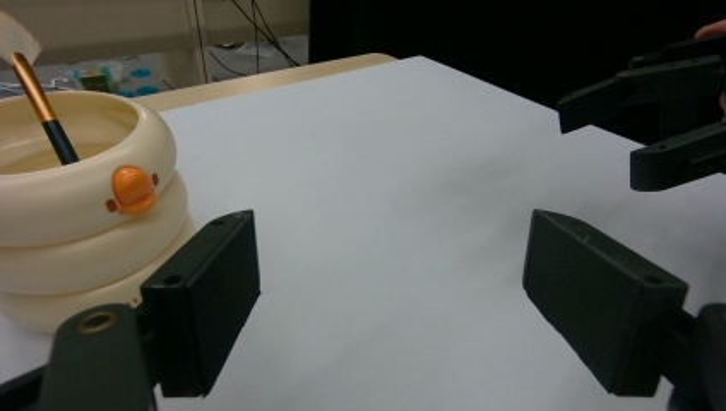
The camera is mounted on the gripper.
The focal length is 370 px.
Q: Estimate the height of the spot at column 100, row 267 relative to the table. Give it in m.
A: 0.053 m
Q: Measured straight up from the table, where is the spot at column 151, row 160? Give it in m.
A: 0.092 m
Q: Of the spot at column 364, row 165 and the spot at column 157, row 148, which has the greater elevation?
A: the spot at column 157, row 148
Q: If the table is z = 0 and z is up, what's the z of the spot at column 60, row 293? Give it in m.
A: 0.041 m
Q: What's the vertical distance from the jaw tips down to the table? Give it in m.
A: 0.118 m
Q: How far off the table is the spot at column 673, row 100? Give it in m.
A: 0.124 m
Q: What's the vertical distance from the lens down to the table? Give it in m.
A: 0.194 m
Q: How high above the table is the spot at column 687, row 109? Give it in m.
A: 0.121 m
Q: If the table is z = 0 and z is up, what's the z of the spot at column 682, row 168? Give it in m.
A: 0.115 m
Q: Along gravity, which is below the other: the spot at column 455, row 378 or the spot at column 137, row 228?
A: the spot at column 455, row 378
